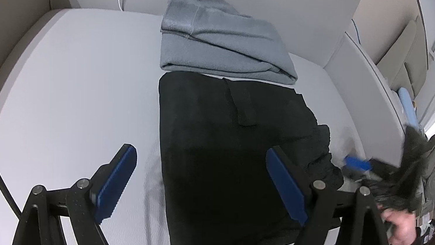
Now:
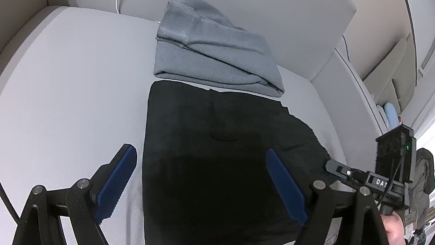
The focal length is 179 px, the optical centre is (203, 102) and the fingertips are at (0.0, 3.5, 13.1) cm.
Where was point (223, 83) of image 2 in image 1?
[233, 72]
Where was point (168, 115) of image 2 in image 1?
[182, 106]
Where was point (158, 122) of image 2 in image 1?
[173, 113]
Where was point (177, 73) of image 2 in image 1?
[184, 64]
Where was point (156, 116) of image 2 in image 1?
[170, 107]
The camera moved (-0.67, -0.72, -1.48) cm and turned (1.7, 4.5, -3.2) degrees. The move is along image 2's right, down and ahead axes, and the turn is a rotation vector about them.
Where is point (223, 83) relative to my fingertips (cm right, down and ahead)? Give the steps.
Same point in image 1: (233, 72)
Lens distortion: small
Without the rotation = (233, 72) rotated by (-1.7, -4.5, 3.2) degrees = (220, 79)
Parallax in y = 79 - 83 = -4 px, too small to triangulate
Depth ~ 37.8 cm
Right of the camera = (x - centre x) * depth / focal length = (223 - 203) * 37.8 / 179 = 4.2 cm
Down from the camera = (y - centre y) * depth / focal length = (83 - 102) * 37.8 / 179 = -4.0 cm
From the fingertips = (right, down, depth) - fingertips = (4.2, -4.0, 37.8) - (0.0, 3.5, 13.1) = (4.2, -7.5, 24.7) cm
If I closed now, would that point be between the fingertips? no
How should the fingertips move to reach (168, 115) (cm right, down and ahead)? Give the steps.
Same point in image 1: (182, 106)
Lens distortion: small
Without the rotation = (182, 106) rotated by (-1.7, -4.5, 3.2) degrees = (167, 110)
Parallax in y = 110 - 115 = -5 px, too small to triangulate
Depth ~ 25.8 cm
Right of the camera = (x - centre x) * depth / focal length = (168 - 203) * 25.8 / 179 = -5.0 cm
Down from the camera = (y - centre y) * depth / focal length = (115 - 102) * 25.8 / 179 = 1.9 cm
From the fingertips = (right, down, depth) - fingertips = (-5.0, 1.9, 25.8) - (0.0, 3.5, 13.1) = (-5.0, -1.6, 12.7) cm
If I closed now, would that point be between the fingertips? no
